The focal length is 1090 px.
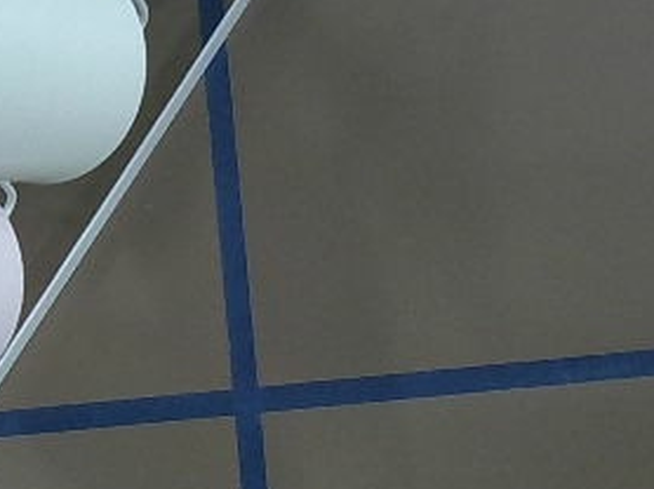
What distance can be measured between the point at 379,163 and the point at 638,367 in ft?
0.41

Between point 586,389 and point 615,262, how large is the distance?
0.163ft

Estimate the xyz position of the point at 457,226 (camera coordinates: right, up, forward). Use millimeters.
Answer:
(50, 7, 426)

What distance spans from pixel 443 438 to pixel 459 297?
0.05 metres

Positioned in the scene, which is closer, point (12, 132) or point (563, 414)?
point (12, 132)

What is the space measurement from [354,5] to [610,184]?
121 mm

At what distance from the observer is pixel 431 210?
1.402 ft

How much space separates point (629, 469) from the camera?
0.41 m

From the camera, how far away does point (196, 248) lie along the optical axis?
16.62 inches

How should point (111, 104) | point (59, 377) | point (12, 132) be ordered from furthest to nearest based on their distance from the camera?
point (59, 377), point (111, 104), point (12, 132)

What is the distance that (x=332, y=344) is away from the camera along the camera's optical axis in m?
0.42

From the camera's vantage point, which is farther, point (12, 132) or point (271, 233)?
point (271, 233)

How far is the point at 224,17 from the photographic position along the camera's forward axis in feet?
1.41

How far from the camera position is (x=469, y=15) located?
44.2 cm

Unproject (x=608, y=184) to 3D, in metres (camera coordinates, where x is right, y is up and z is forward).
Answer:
(0.107, 0.023, 0.431)

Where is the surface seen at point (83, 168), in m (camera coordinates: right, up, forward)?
(-0.076, 0.024, 0.338)

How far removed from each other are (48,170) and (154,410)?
0.12m

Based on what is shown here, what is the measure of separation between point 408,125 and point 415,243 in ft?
0.15

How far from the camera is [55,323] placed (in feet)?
1.36

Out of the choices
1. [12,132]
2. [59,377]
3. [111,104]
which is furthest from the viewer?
[59,377]

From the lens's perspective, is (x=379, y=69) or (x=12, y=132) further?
(x=379, y=69)

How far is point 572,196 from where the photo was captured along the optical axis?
43.0 centimetres

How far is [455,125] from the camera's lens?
43.4 cm
